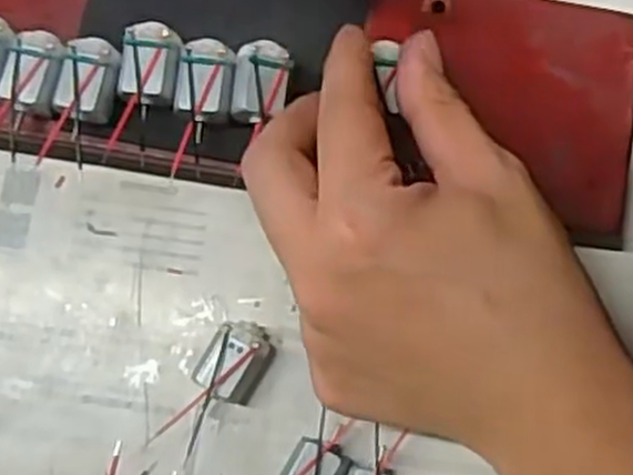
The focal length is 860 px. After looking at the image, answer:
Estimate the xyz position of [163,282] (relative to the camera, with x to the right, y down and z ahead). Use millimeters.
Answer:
(-56, 17, 324)

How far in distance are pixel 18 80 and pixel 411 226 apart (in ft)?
0.497

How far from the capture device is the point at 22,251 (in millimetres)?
329

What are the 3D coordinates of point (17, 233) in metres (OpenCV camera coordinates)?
(-0.112, -0.001, 0.330)

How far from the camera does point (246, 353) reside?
0.993 feet

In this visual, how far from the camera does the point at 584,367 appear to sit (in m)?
0.233

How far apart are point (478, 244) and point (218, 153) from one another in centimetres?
11.1

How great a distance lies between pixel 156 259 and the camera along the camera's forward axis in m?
0.326

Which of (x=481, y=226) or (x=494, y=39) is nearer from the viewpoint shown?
(x=481, y=226)

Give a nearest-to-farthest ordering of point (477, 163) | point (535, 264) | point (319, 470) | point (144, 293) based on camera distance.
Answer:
point (535, 264) < point (477, 163) < point (319, 470) < point (144, 293)

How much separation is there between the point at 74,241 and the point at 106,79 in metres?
0.066

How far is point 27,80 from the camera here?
0.984 feet

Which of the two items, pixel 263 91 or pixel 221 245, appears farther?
pixel 221 245

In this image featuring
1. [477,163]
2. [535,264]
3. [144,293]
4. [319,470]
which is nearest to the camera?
[535,264]

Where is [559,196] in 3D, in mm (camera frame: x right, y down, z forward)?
(85, -14, 299)

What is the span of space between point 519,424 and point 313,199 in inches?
3.51

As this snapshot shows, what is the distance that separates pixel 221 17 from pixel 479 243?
0.130 meters

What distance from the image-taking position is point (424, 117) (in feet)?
0.912

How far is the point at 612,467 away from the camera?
23.4cm

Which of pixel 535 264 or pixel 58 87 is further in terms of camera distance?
pixel 58 87

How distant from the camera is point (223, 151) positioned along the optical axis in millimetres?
308

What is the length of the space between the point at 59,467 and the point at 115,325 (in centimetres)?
5.4

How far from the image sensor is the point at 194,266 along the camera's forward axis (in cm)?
32.4
